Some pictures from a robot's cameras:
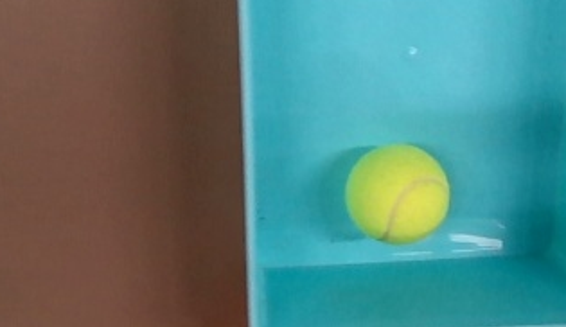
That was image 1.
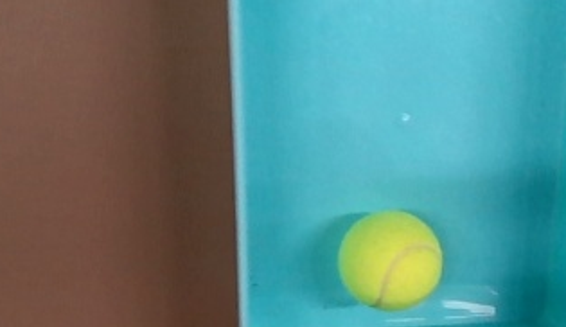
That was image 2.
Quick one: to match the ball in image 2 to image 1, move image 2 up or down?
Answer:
up
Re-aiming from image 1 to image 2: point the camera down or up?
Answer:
up
